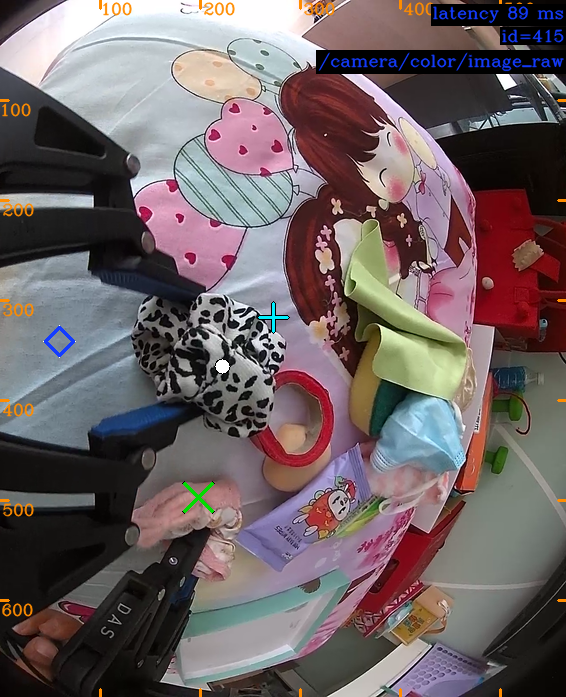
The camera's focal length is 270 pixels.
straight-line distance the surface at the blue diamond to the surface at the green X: 10.0 cm
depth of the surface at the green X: 11.0 cm
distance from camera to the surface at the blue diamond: 10.0 cm
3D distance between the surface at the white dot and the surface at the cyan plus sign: 6.5 cm
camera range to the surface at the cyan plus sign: 15.3 cm
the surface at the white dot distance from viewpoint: 9.6 cm
